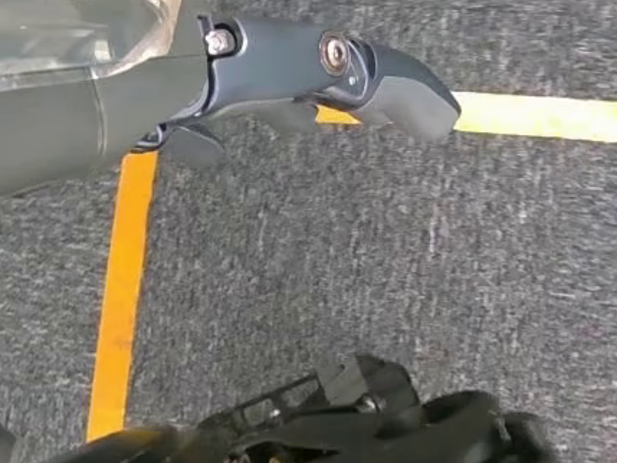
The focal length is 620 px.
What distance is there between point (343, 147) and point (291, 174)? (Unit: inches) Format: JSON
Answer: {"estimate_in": 1.9}
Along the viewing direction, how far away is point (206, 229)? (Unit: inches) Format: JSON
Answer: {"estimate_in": 20.4}
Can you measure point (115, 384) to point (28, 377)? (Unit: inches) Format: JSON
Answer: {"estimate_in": 3.1}
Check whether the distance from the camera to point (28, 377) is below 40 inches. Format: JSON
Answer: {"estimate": true}
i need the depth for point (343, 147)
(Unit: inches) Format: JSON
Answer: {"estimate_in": 20.1}
